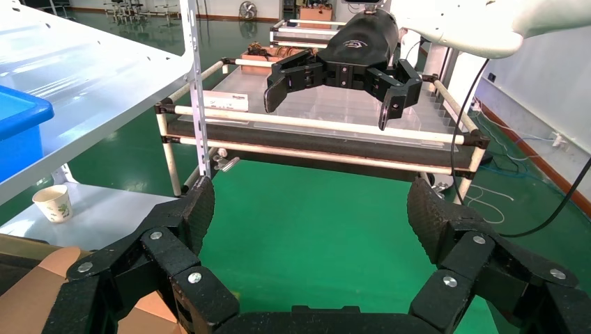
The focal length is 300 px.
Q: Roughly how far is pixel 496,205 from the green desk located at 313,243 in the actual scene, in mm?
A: I get 1926mm.
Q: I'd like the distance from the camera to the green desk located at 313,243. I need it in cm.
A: That's 61.3cm.
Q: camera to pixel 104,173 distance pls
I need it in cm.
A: The depth is 216.4cm.
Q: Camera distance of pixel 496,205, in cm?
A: Close to 202.2cm.
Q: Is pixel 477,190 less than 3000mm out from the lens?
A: yes
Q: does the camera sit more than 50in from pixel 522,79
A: yes
